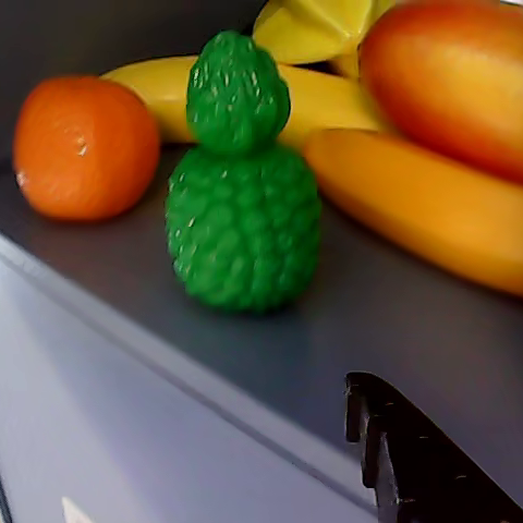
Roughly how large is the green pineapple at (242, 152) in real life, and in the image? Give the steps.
Real span ~ 6.9 cm
Endpoints: (242, 35), (242, 311)
Apparent span = 311 - 35 = 276 px
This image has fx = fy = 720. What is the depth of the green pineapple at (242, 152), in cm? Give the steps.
Depth = focal length * real span / apparent span = 720 * 6.9 / 276 = 18.0 cm
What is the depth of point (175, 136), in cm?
28.7
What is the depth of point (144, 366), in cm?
20.2
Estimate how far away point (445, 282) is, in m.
0.206
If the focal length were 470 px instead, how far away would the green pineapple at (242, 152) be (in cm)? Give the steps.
Depth = focal length * real span / apparent span = 470 * 6.9 / 276 = 11.8 cm
